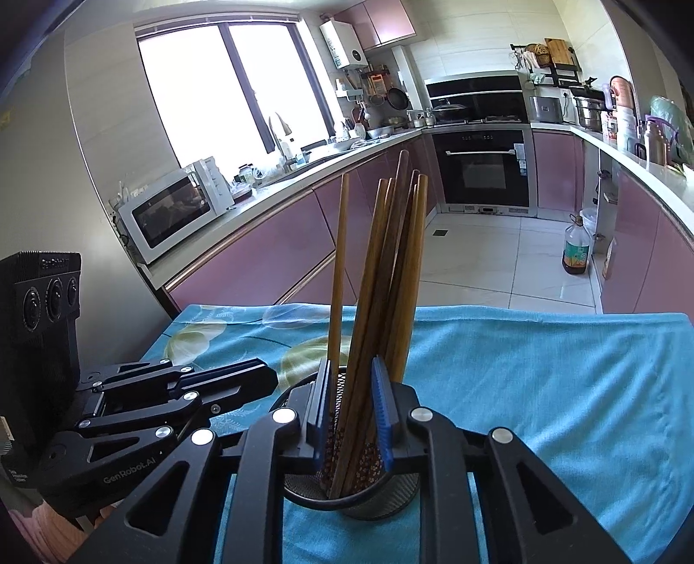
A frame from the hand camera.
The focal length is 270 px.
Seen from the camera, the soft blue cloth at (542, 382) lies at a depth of 18.9 cm.
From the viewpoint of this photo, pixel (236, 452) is 6.5 cm away.
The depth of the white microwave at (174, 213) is 78.3 cm.
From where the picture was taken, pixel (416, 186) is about 12.4 cm away.
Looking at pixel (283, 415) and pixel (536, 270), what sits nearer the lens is pixel (283, 415).
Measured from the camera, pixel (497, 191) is 180.4 cm away.
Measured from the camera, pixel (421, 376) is 24.5 cm away.
